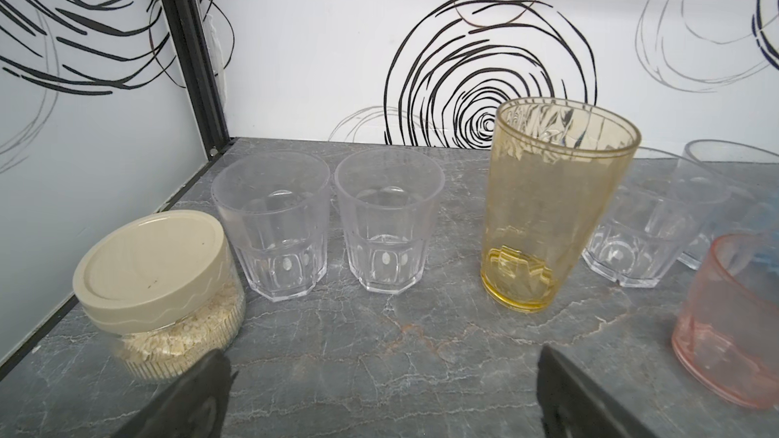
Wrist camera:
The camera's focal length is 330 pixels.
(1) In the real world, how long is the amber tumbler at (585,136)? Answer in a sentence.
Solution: I'd say 15.1 cm.
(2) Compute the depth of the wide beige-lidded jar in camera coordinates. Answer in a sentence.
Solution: Its depth is about 18.7 cm.
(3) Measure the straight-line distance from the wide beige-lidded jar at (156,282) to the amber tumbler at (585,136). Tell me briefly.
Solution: About 28.6 cm, straight-line.
